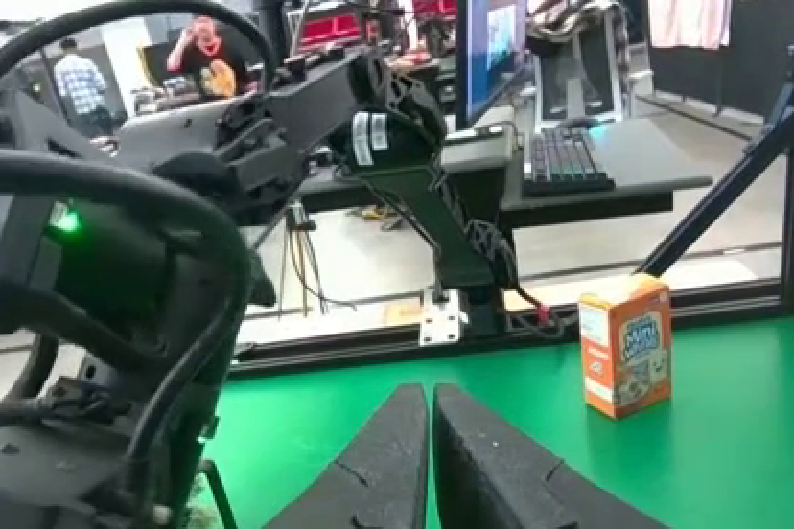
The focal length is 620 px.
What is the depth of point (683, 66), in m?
5.29
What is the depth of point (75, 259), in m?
0.20
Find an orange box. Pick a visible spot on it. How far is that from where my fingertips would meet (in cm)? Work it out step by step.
Where the fingertips would meet: at (429, 410), depth ≈ 11.0 cm
Orange box: at (624, 313), depth ≈ 56.5 cm
Forward = object depth - fingertip depth = 56.5 - 11.0 = 45.5 cm
Right of the fingertips ≈ 22.0 cm
Down from the fingertips ≈ -0.8 cm
Straight-line distance = √(forward² + right² + down²) = √(45.5² + 22.0² + (-0.8)²) = 50.5 cm
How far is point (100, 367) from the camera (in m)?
0.24
